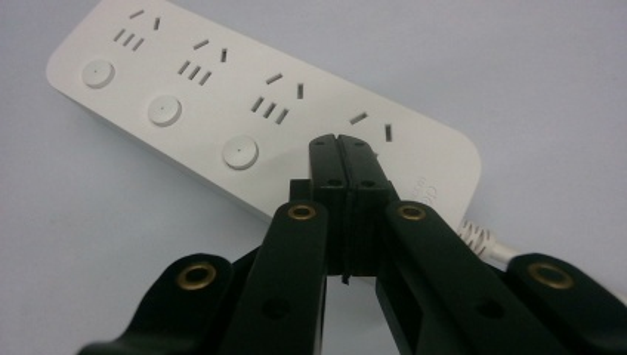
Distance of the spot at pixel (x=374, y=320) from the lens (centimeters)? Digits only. 13.9
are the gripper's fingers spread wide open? no, they're closed together
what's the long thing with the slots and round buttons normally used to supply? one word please electricity
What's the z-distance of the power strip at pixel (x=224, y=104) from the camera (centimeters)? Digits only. 14.5
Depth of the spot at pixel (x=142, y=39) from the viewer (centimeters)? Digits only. 16.0
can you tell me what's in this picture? a black robotic gripper is held over a white power strip with several outlets and round buttons, lying on a plain pale surface.
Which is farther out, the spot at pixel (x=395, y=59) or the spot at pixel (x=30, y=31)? spot at pixel (x=30, y=31)
